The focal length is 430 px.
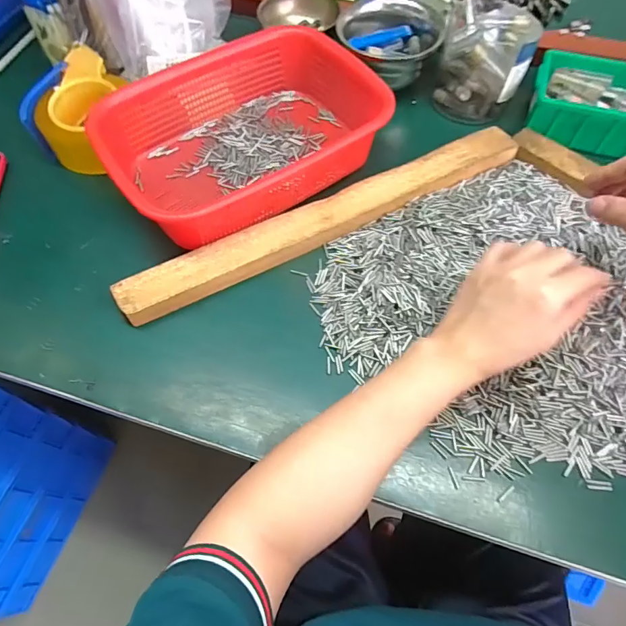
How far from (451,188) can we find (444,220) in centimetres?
5.9

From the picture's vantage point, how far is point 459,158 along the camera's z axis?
0.473m

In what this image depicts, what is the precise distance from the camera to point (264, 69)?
0.529 meters

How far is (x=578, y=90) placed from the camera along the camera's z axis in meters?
0.487

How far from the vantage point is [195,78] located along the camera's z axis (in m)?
0.495

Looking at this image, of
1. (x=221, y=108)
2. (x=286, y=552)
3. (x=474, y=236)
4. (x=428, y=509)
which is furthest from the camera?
(x=221, y=108)

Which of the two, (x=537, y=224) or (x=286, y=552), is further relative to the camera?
(x=537, y=224)

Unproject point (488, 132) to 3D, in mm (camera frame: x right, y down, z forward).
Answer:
(193, -198, 491)

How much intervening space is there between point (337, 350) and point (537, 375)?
0.169 m

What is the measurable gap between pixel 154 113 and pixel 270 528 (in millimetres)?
447

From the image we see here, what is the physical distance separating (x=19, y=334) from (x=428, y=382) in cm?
37.0

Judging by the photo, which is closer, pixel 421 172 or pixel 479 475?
pixel 479 475

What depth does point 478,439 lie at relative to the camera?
13.71 inches

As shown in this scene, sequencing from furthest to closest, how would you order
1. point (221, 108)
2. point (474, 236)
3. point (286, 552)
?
point (221, 108), point (474, 236), point (286, 552)

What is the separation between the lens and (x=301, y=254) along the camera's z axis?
437 mm

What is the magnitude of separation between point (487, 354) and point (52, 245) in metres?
0.439

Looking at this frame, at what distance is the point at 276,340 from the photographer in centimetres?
40.3

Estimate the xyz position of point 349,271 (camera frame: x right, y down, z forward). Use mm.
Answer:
(35, -40, 421)

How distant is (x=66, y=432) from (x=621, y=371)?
93.5cm

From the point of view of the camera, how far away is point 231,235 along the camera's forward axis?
1.401ft

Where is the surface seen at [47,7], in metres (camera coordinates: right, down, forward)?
(-0.295, -0.338, 0.482)

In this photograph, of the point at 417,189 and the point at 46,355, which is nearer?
the point at 46,355

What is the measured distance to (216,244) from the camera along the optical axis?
1.383 feet
